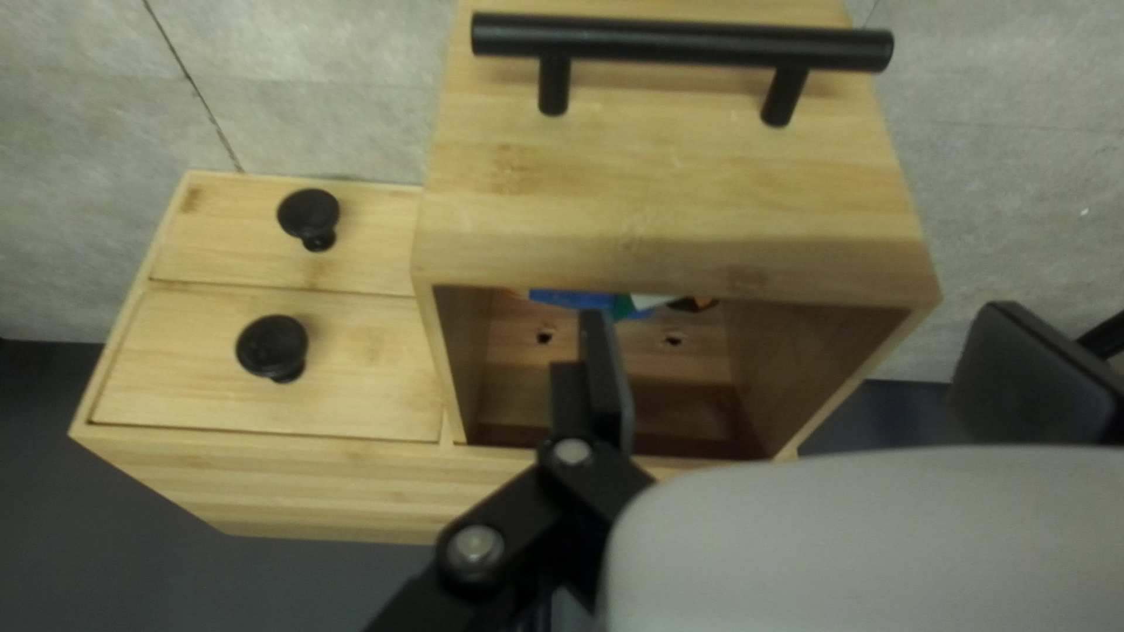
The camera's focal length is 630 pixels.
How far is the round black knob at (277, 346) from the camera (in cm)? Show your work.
Physical size ≈ 3.0 cm
Edge pixels: (240, 334), (304, 356)
Size in the image = √((304 - 240)² + (356 - 334)²) = 68 px
Depth = focal length × physical size / size in the image = 630 × 3.0 / 68 = 27.8 cm
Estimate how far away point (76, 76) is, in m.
0.30
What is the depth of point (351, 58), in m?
0.29
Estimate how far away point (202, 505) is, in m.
0.38
